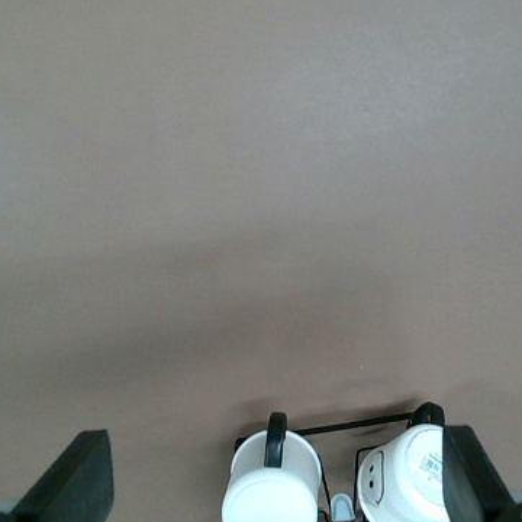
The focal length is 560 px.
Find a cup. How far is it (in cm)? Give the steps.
Location: (271, 498)
Opposite edges: (230, 481), (317, 492)
Size in the image = √((317 - 230)² + (492 - 481)²) = 88 px
True size ≈ 8.1 cm
Distance = focal length · true size / size in the image = 560 · 8.1 / 88 = 51.5 cm
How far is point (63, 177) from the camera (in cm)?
60.8
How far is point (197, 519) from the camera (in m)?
0.669
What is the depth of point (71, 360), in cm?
63.8
